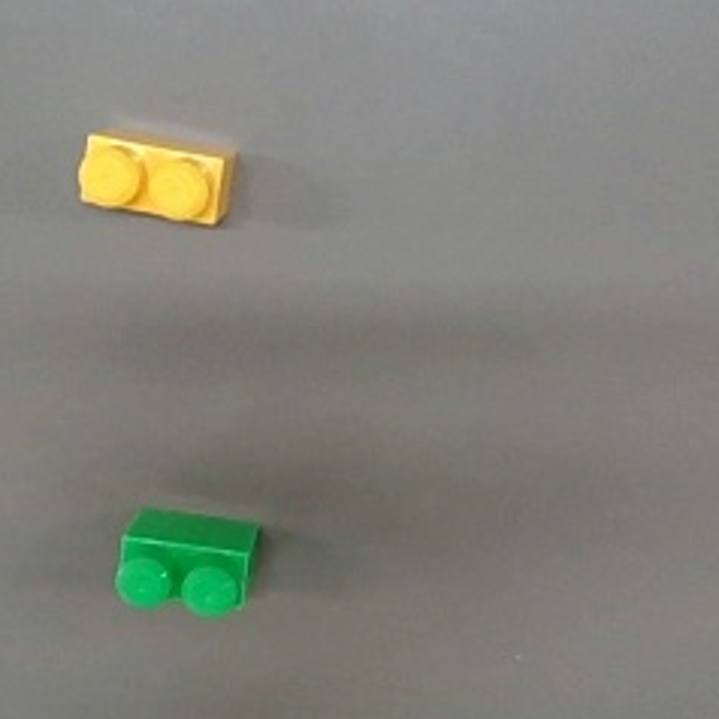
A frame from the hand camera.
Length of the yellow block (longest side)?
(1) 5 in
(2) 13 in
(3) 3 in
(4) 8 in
3
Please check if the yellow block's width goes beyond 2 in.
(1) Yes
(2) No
2
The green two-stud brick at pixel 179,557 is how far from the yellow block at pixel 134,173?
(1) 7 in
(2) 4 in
1
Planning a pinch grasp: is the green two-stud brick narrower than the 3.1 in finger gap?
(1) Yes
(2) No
1
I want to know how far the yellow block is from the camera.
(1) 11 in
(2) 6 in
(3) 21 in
3
